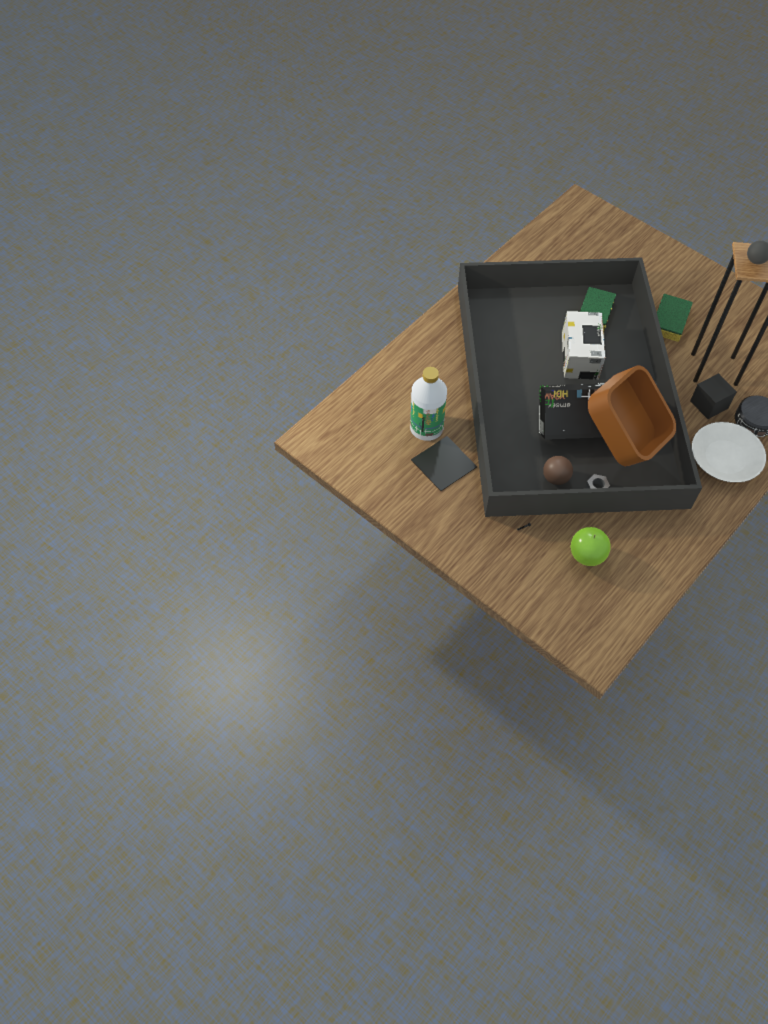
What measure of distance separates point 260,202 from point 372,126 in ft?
1.788

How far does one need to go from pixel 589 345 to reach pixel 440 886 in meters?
1.208

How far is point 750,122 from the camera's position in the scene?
3476mm

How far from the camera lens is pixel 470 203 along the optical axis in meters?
3.248

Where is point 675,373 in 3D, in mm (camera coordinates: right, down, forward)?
(616, -293, 2042)

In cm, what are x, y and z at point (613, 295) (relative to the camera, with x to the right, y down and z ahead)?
(50.3, -47.5, 211.8)

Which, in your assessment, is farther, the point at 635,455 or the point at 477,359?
the point at 477,359

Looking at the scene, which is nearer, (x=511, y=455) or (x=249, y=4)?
(x=511, y=455)

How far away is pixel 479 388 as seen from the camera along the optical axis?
192.3 centimetres

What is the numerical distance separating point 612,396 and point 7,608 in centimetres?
159.6

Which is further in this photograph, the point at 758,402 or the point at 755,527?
the point at 755,527

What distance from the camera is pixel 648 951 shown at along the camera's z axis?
6.735ft

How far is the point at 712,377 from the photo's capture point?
6.449 ft

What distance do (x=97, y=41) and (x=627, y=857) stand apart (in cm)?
342.4

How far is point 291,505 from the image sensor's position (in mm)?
2625

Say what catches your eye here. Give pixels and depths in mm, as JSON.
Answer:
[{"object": "sponge", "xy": [673, 316], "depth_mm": 2088}, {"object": "tile", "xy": [443, 463], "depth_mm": 1916}]

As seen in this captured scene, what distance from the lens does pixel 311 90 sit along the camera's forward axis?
11.669 feet

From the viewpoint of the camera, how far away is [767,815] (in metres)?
2.202
